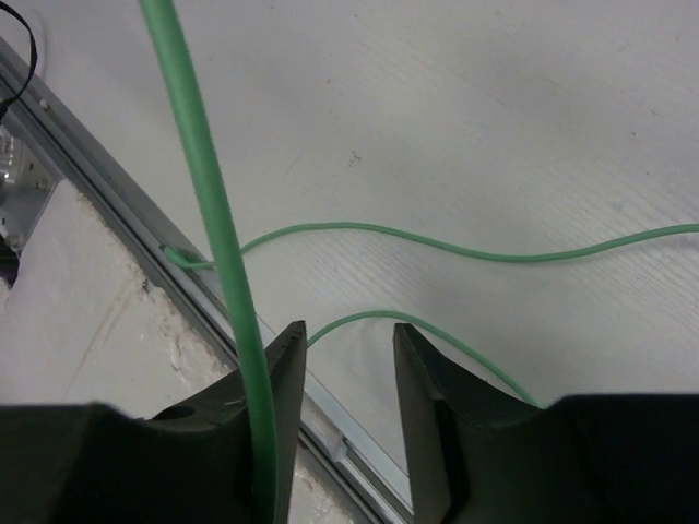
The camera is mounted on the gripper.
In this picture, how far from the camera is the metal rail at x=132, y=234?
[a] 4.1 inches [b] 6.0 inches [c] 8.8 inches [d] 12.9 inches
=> [d] 12.9 inches
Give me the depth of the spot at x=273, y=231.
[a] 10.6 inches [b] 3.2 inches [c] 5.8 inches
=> [a] 10.6 inches
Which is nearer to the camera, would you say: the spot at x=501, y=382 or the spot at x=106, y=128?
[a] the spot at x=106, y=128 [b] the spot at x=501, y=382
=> [b] the spot at x=501, y=382
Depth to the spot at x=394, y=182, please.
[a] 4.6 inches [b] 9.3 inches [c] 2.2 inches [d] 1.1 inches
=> [b] 9.3 inches
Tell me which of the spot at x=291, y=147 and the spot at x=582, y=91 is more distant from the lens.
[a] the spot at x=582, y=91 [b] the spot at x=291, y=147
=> [b] the spot at x=291, y=147
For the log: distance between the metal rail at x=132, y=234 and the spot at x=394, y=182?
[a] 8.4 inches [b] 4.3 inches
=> [a] 8.4 inches
